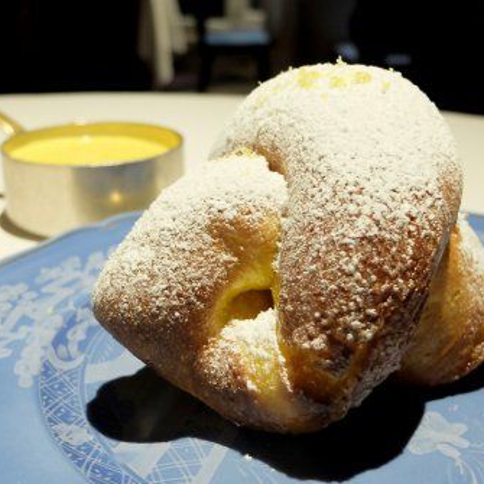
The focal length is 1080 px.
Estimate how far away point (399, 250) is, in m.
0.323
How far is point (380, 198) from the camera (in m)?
0.326
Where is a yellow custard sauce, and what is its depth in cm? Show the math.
Position in the image: (88, 149)
Endpoints: (10, 152), (169, 146)
Apparent span = √((169 - 10)² + (152 - 146)²) = 159 px
Actual span ≈ 7.9 cm
Depth = focal length · actual span / apparent span = 1080 · 7.9 / 159 = 53.7 cm
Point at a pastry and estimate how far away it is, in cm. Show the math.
Position in the image: (302, 255)
Endpoints: (169, 379), (441, 119)
Apparent span = √((441 - 169)² + (379 - 119)²) = 376 px
Actual span ≈ 11.9 cm
Depth = focal length · actual span / apparent span = 1080 · 11.9 / 376 = 34.2 cm
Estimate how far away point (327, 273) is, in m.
0.322
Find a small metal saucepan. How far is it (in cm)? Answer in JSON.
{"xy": [68, 181], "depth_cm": 46.5}
